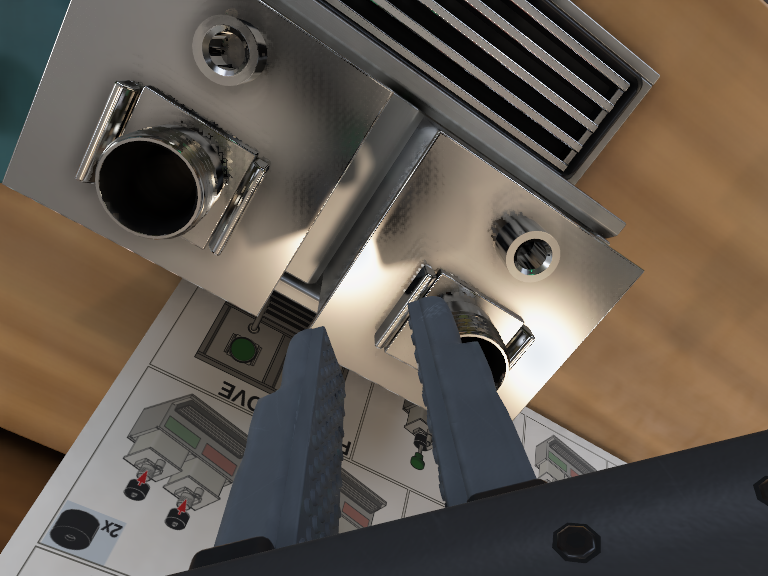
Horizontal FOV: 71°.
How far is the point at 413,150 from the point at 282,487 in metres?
0.16

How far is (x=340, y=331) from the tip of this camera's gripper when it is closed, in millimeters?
62

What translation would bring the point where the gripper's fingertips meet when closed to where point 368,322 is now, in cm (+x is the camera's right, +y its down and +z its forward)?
(-0.4, -0.2, 5.9)

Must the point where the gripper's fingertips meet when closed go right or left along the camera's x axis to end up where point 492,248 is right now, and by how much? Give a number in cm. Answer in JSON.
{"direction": "right", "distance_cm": 4.3}

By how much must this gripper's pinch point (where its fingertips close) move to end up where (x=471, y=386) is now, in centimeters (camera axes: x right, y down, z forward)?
(2.0, 0.3, -4.8)

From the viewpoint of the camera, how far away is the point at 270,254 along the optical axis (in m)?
0.20

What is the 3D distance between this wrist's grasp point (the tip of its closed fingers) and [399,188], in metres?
0.07

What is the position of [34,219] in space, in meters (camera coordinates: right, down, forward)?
(-0.214, -0.042, 0.328)

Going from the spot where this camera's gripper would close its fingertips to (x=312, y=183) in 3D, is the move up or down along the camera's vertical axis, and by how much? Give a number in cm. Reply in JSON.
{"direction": "up", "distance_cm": 5.3}

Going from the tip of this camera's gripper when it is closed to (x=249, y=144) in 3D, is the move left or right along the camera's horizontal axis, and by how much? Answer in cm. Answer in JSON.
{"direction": "left", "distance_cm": 4.3}

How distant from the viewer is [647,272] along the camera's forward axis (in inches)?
14.15

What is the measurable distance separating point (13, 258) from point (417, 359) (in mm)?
324

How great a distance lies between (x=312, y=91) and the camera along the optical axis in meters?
0.18

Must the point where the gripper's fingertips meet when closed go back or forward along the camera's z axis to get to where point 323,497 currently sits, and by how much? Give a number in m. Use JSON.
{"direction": "back", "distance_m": 0.049}

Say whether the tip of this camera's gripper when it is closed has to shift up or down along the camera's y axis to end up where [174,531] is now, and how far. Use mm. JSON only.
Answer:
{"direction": "down", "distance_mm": 95}

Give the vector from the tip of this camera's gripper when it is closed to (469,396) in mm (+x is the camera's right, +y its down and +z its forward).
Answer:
(19, 5, -51)

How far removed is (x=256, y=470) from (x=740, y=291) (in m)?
0.38

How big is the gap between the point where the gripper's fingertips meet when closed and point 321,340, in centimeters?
1.8

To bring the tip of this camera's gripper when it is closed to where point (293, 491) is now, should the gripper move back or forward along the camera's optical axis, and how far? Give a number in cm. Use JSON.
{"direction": "back", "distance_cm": 6.0}

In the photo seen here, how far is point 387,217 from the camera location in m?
0.19
